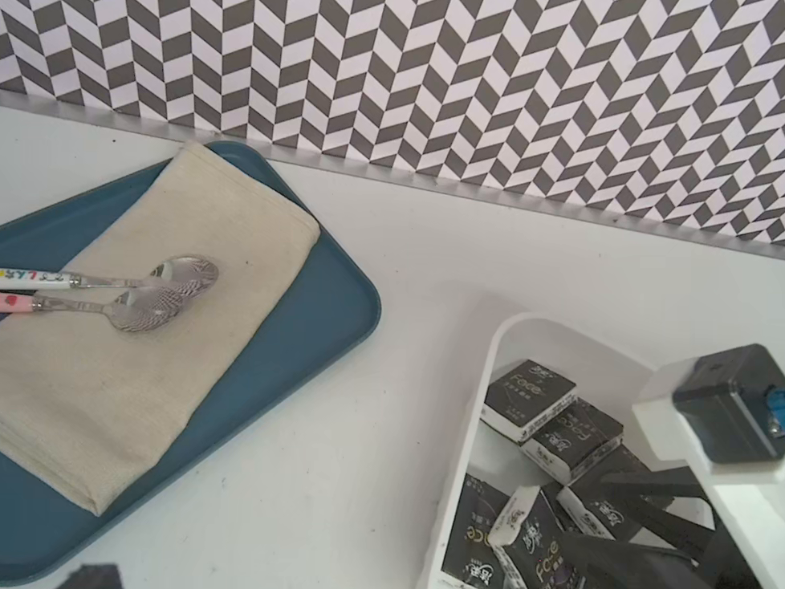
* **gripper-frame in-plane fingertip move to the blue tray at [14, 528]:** left 7.5 inches / down 7.6 inches
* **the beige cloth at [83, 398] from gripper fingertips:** 12.3 inches
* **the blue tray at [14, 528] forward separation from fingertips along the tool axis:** 6.1 inches
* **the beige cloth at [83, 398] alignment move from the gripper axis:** left 6.5 inches / down 6.1 inches
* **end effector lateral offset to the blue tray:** left 7.5 inches
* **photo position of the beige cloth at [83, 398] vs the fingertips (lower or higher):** higher
